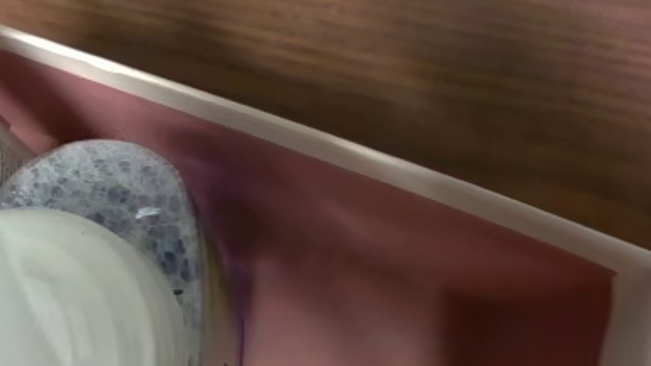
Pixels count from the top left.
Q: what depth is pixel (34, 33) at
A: 0.21m
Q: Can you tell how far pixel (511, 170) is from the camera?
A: 0.21m
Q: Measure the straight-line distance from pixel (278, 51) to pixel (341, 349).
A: 0.11m
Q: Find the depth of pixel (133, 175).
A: 0.11m
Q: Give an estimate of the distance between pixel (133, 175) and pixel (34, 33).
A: 0.15m
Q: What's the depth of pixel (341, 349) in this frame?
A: 0.19m
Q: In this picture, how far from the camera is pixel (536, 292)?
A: 0.15m
